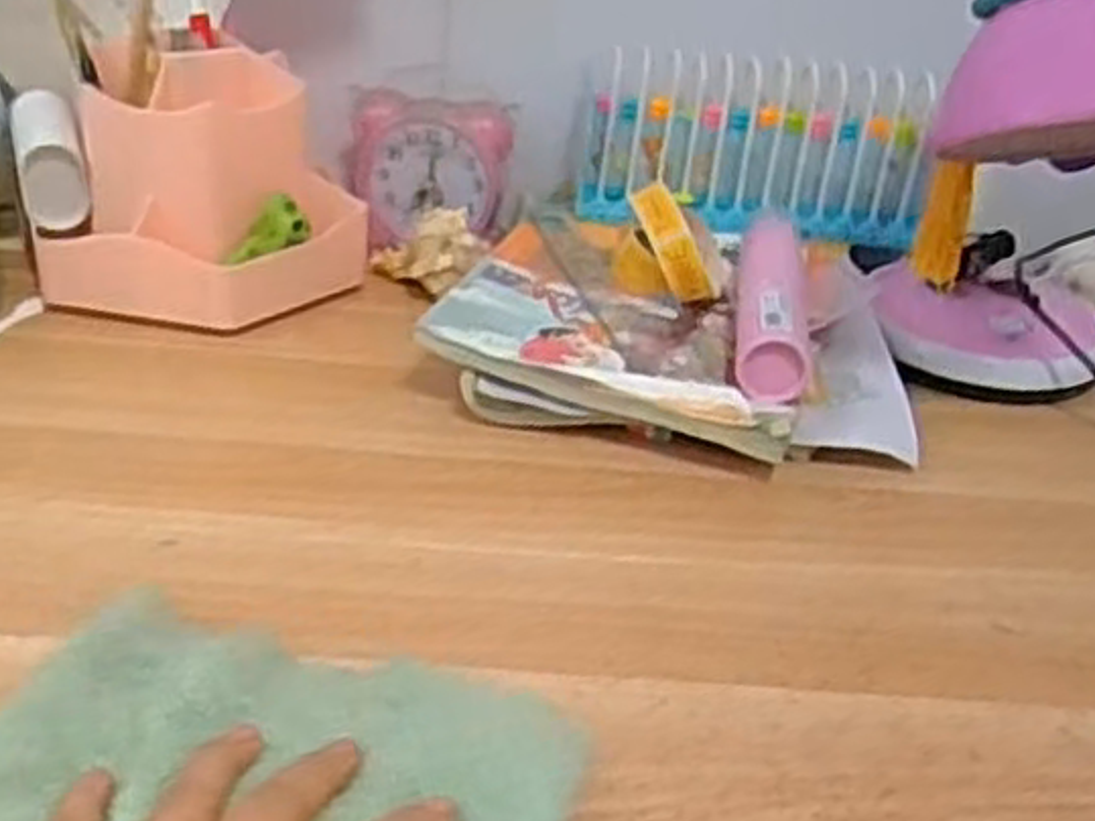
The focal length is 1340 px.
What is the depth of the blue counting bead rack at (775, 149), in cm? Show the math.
Endpoints: (580, 131), (928, 165)
True span ≈ 20.6 cm
Span in pixels = sqrt((928 - 580)^2 + (165 - 131)^2) = 350 px
Depth = focal length * true span / span in pixels = 1340 * 20.6 / 350 = 78.9 cm
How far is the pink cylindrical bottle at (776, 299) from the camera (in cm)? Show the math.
Endpoints: (773, 216), (772, 407)
True span ≈ 9.8 cm
Span in pixels = sqrt((773 - 772)^2 + (407 - 216)^2) = 191 px
Depth = focal length * true span / span in pixels = 1340 * 9.8 / 191 = 68.8 cm
